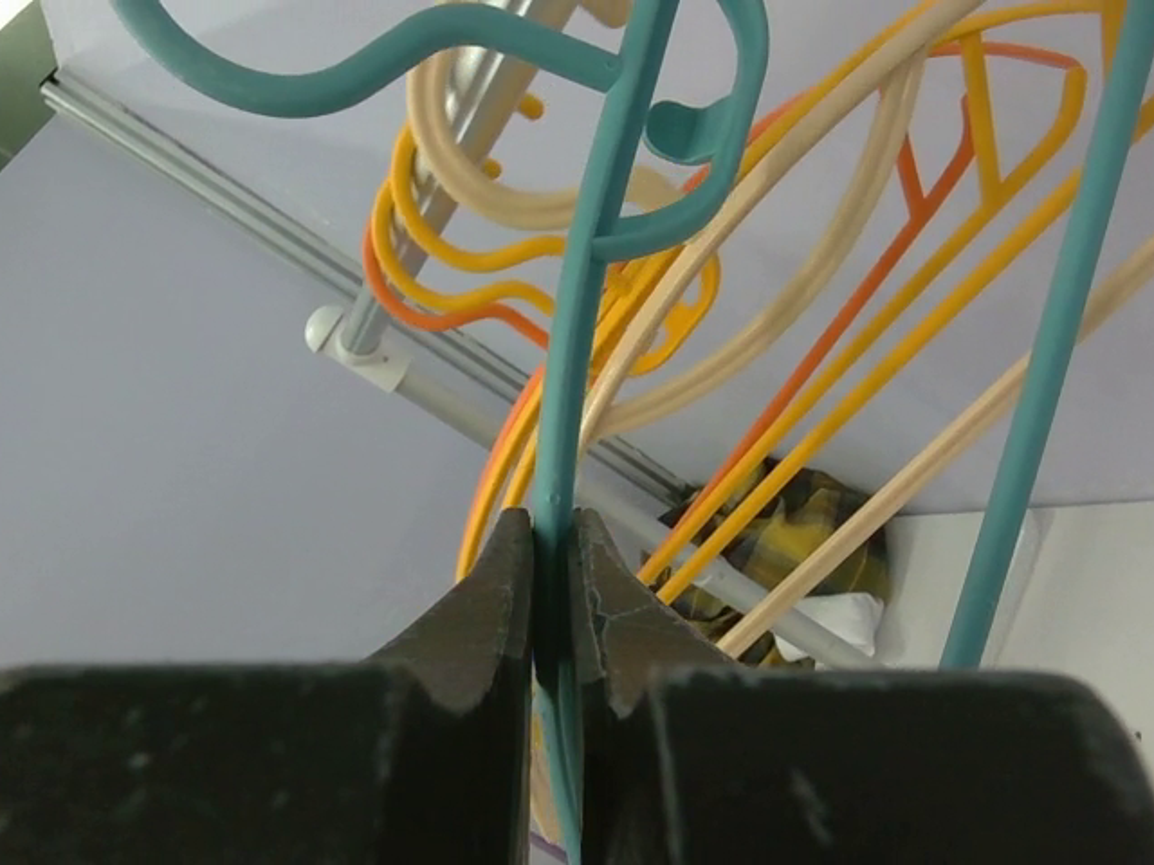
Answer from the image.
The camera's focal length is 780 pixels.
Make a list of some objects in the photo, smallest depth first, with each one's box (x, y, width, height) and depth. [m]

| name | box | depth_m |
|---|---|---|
| beige plastic hanger | [408, 49, 274, 182] | 0.196 |
| camouflage fabric | [662, 458, 229, 211] | 0.757 |

